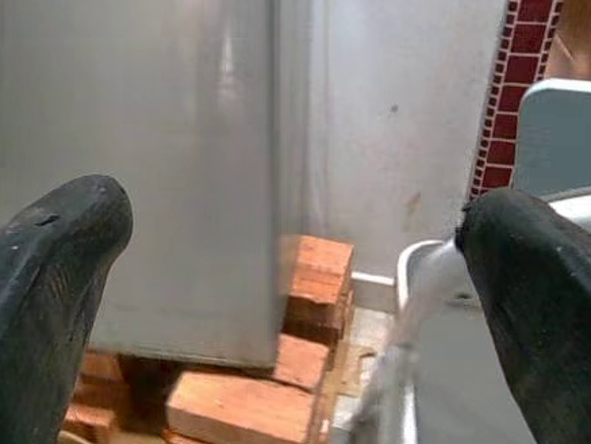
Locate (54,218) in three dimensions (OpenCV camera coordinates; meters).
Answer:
(-0.035, 0.000, 0.077)

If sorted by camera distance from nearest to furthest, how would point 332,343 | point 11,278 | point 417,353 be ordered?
point 11,278
point 417,353
point 332,343

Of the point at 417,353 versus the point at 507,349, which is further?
the point at 417,353

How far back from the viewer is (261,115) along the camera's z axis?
0.602 meters

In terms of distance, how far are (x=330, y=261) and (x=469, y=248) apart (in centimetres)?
95.0

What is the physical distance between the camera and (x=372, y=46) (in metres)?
0.937

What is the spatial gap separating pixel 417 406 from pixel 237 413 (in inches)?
14.47

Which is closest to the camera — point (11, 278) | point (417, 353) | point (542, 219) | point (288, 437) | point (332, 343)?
point (11, 278)

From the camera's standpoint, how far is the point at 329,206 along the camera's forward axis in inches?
44.29

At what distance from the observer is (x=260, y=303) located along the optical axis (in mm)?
762

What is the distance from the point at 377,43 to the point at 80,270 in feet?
3.039

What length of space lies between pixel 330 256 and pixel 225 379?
0.329 meters

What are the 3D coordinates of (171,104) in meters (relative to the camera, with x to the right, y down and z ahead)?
(-0.143, -0.134, 0.608)

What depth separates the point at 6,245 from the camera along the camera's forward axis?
69 mm

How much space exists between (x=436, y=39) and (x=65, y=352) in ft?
3.053

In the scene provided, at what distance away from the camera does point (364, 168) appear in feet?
3.483

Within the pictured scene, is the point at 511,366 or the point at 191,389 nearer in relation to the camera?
the point at 511,366

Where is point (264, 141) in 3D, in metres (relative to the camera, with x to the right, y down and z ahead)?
(-0.037, -0.092, 0.619)

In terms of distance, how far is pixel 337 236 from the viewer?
3.806ft

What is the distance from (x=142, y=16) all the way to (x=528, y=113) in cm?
48.2

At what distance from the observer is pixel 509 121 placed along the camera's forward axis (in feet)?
3.049

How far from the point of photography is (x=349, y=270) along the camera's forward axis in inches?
44.32

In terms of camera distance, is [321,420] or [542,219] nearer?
[542,219]
